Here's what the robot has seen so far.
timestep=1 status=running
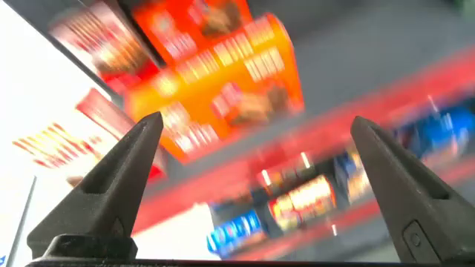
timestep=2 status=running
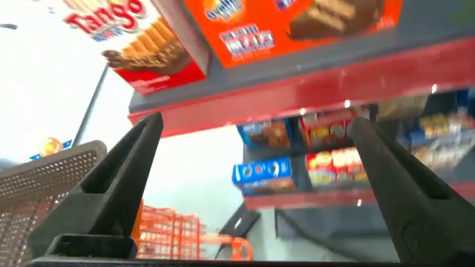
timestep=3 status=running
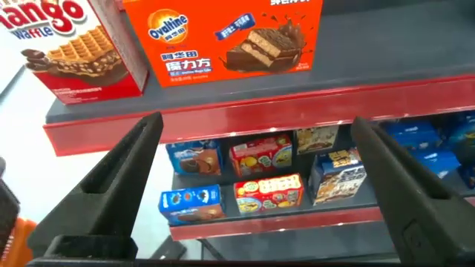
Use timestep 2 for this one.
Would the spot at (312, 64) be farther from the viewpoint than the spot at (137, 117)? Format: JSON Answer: {"estimate": false}
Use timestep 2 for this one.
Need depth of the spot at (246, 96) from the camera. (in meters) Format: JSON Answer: {"estimate_m": 0.267}
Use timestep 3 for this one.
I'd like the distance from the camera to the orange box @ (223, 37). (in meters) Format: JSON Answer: {"estimate_m": 0.246}
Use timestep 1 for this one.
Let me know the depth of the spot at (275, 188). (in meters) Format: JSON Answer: {"estimate_m": 0.682}
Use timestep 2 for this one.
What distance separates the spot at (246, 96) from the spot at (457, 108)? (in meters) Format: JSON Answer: {"estimate_m": 0.474}
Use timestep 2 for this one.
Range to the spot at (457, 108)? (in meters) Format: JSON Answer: {"estimate_m": 0.481}
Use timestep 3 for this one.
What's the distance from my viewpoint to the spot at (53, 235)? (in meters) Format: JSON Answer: {"estimate_m": 0.066}
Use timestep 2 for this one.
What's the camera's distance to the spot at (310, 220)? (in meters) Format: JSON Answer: {"estimate_m": 0.938}
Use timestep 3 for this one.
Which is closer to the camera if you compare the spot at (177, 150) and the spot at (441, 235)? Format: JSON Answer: {"estimate": "spot at (441, 235)"}
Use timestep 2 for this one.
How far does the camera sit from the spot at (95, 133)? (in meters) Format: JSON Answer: {"estimate_m": 1.884}
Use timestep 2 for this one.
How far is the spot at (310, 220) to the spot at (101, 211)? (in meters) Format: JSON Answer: {"estimate_m": 0.973}
